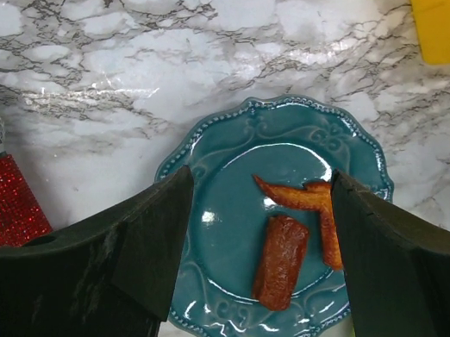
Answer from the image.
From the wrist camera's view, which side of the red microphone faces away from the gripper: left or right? left
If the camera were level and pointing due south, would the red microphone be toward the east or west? east
